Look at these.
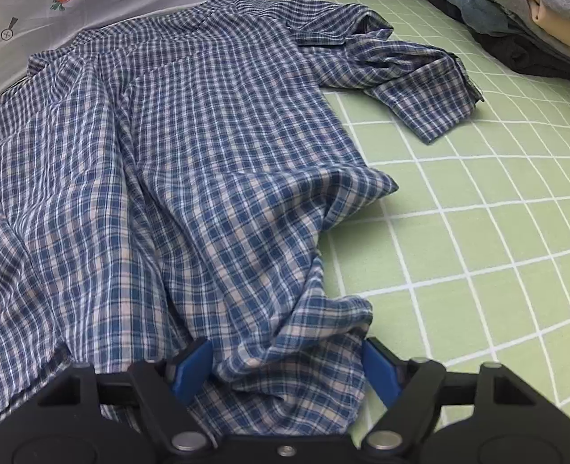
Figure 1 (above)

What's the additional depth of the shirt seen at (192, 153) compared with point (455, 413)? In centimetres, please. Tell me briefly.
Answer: It's 11.3 centimeters deeper.
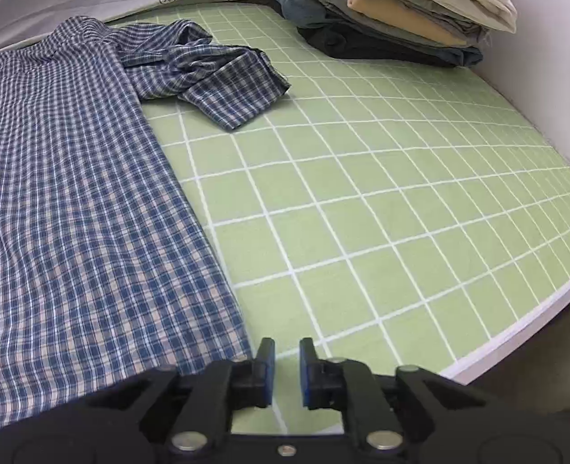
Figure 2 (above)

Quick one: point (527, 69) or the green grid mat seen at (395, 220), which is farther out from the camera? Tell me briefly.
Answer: Point (527, 69) is further.
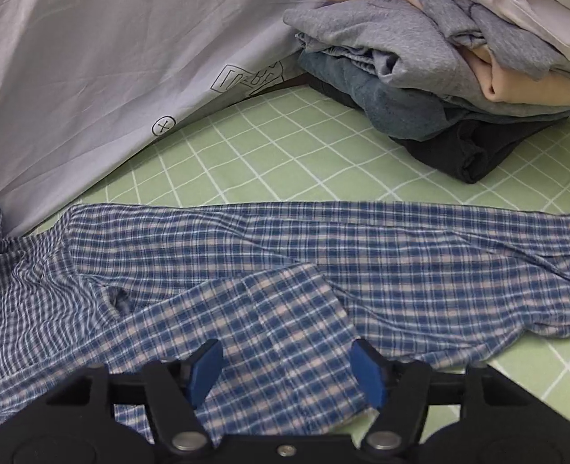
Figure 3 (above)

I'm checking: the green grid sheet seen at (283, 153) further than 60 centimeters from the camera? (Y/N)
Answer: N.
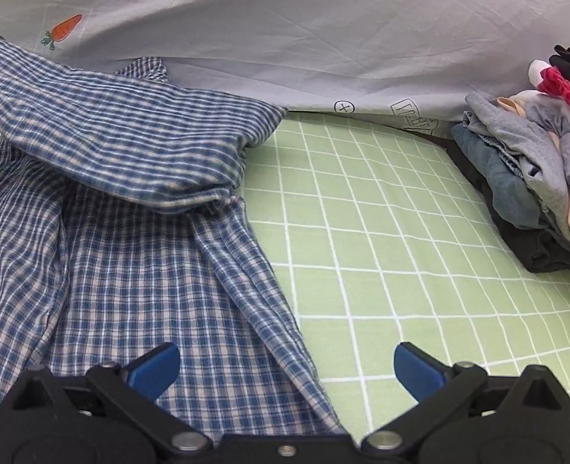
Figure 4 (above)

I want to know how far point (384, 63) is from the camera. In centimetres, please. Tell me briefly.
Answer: About 43.1 centimeters from the camera.
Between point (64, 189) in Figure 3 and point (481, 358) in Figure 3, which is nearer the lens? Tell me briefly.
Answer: Point (481, 358) in Figure 3 is closer to the camera.
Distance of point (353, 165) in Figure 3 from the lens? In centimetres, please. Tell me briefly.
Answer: It's roughly 28.9 centimeters from the lens.
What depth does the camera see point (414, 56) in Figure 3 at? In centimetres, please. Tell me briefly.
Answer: That's 17.4 centimeters.
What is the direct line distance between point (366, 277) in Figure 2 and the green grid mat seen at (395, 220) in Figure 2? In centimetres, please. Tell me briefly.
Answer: approx 6.1 centimeters
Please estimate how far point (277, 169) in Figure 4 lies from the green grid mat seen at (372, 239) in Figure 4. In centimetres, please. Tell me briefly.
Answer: Somewhere around 12.4 centimeters.
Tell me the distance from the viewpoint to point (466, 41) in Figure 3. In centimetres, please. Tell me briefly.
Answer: The camera is 17.7 centimeters from point (466, 41) in Figure 3.
